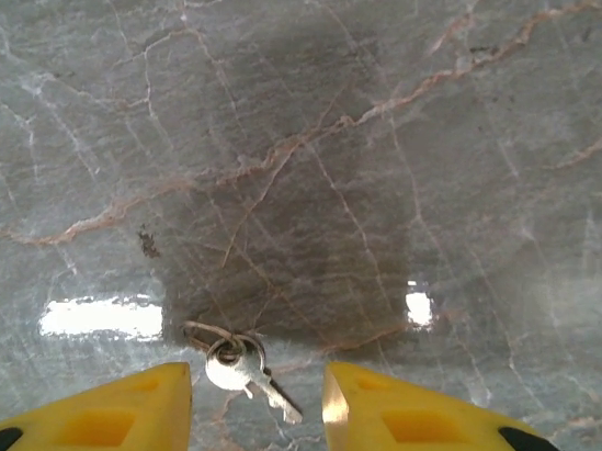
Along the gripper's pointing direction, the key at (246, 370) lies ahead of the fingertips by 1 cm.
